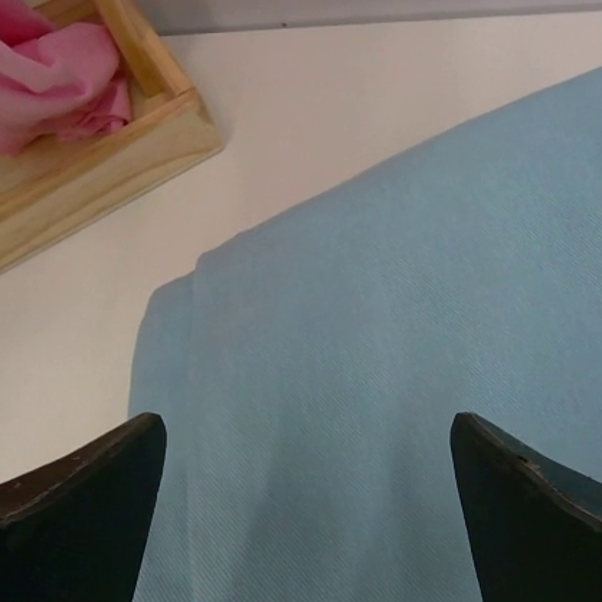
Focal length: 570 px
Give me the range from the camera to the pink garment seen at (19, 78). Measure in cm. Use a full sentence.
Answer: The pink garment seen at (19, 78) sits 35.7 centimetres from the camera.
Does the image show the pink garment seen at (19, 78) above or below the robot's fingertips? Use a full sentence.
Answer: In the image, the pink garment seen at (19, 78) is above the robot's fingertips.
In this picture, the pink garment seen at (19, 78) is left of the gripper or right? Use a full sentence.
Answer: To bring the tool in line with the pink garment seen at (19, 78), nudge it left.
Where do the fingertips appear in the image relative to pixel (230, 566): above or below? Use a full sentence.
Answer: In the image, the fingertips are above pixel (230, 566).
